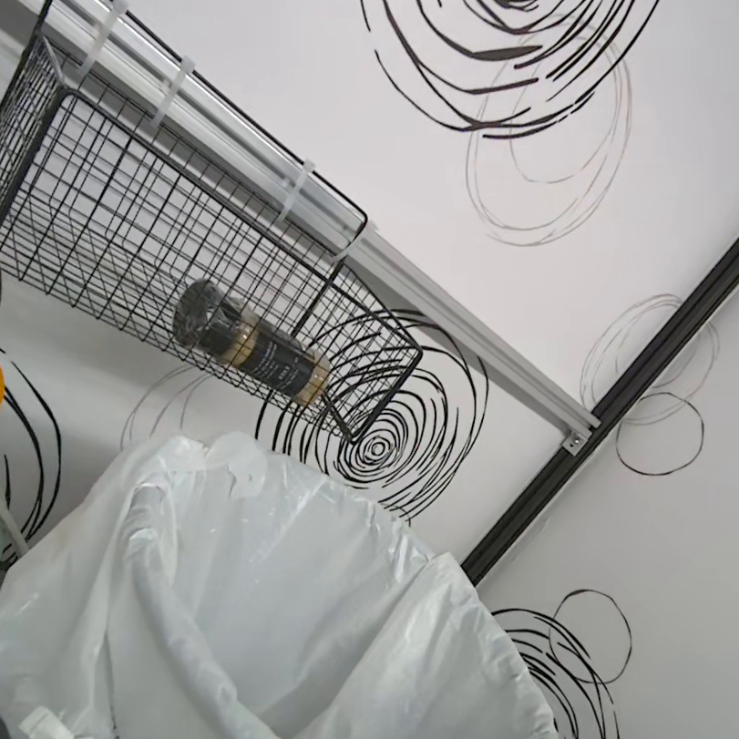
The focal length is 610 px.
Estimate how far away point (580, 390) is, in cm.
86.7
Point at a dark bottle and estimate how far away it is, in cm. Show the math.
Pixel: (220, 328)
Endpoints: (179, 300), (317, 397)
Size in the image = √((317 - 179)² + (397 - 300)²) = 169 px
Real size ≈ 11.1 cm
Depth = focal length · real size / size in the image = 610 · 11.1 / 169 = 40.1 cm
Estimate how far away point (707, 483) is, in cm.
79.7
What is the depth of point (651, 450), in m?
0.858
